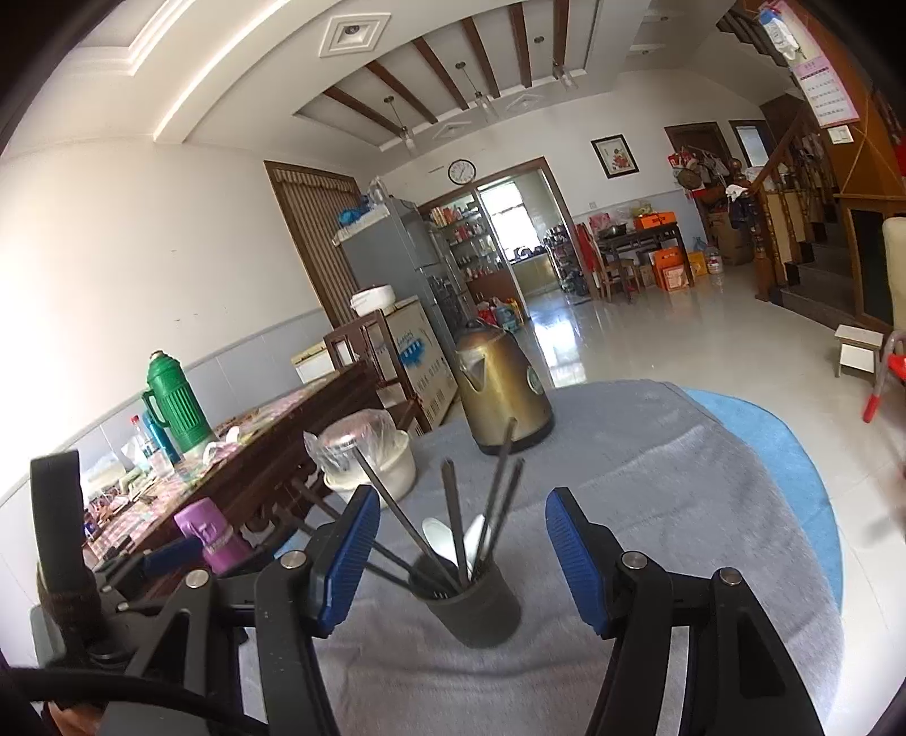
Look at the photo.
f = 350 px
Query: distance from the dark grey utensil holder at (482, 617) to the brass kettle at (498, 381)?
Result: 37.4 centimetres
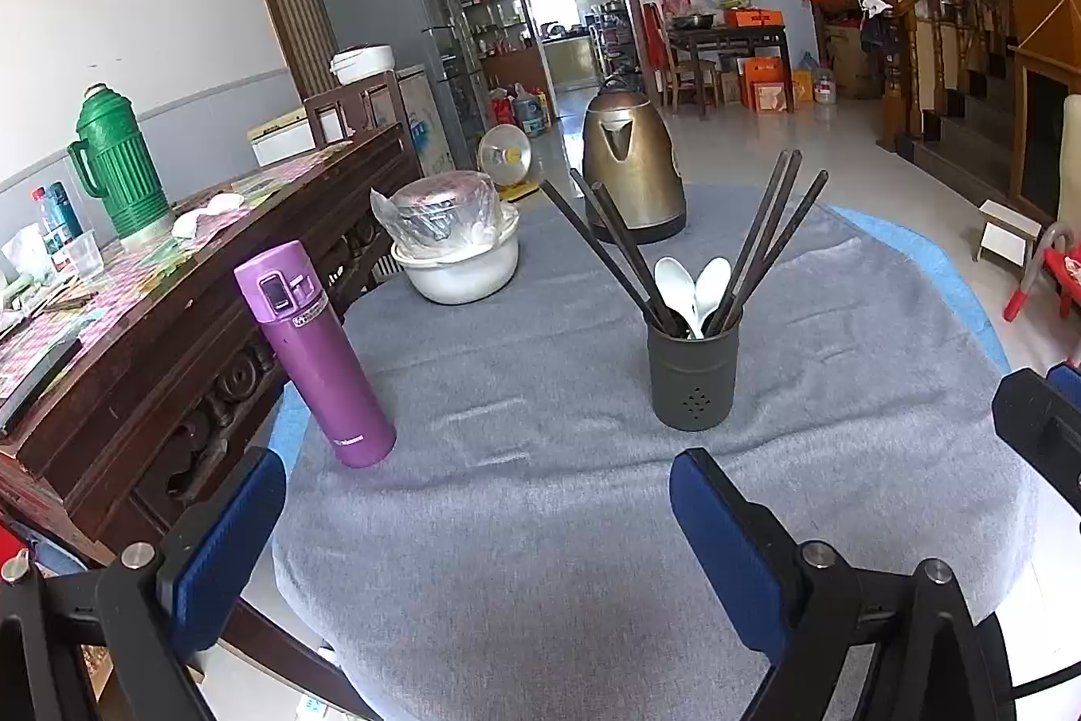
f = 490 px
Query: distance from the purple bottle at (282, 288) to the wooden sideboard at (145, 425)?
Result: 22.1 centimetres
